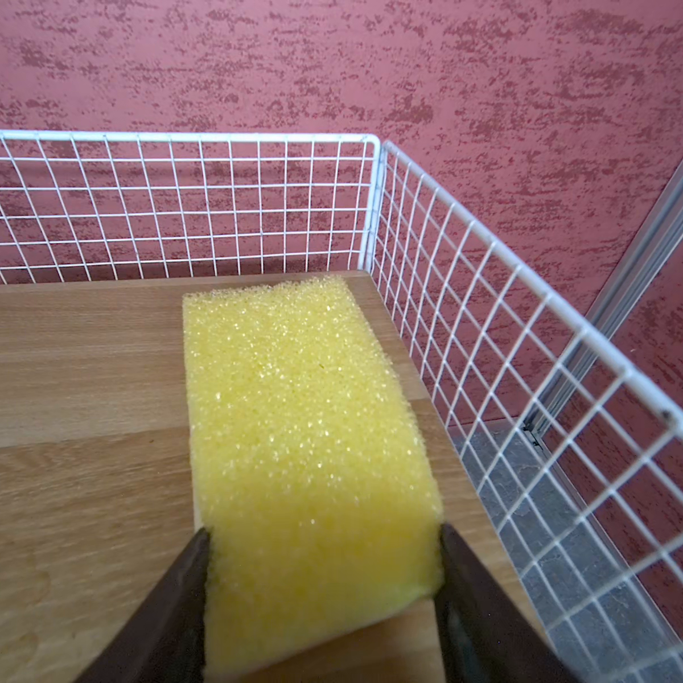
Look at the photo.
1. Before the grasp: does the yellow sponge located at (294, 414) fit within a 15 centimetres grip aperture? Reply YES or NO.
YES
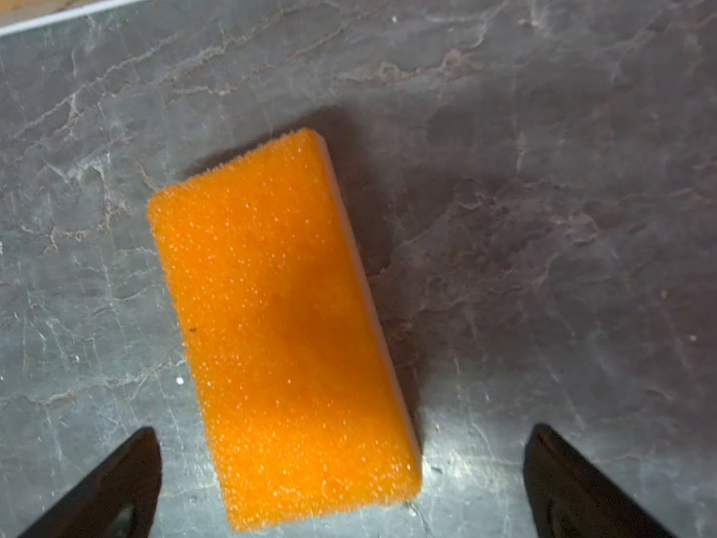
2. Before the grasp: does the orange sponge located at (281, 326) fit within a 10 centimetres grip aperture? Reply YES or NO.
YES
